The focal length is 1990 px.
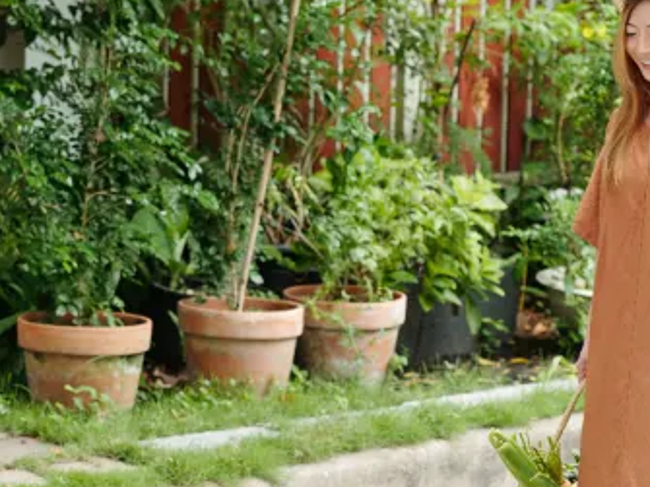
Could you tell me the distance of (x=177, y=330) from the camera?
800 cm

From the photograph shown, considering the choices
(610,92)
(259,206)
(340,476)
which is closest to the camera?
(340,476)

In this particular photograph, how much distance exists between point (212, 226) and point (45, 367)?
1.23 metres

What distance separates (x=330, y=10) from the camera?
27.0ft

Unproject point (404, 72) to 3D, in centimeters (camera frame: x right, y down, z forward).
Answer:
(38, -81, 947)

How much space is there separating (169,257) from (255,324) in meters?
0.58

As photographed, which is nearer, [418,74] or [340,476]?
[340,476]

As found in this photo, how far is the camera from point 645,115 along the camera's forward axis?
471cm

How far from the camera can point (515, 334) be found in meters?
9.19

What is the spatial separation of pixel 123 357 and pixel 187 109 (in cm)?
217

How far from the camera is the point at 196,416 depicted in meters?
6.96

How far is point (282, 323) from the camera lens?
7377mm

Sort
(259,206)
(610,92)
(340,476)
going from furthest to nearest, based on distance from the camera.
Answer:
1. (610,92)
2. (259,206)
3. (340,476)

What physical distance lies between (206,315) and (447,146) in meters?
2.41

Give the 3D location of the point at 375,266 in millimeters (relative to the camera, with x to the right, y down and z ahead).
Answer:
(201, 93, 7948)

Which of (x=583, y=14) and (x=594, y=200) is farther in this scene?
(x=583, y=14)

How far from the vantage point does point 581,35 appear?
938 cm

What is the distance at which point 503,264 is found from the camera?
8.74 metres

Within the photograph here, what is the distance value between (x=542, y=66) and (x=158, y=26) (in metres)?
2.57

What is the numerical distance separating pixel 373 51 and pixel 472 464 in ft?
8.30

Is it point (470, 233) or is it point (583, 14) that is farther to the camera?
point (583, 14)

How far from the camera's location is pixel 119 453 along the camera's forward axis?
20.9 feet

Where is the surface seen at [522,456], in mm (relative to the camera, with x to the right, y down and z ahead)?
(480, 518, 4798)
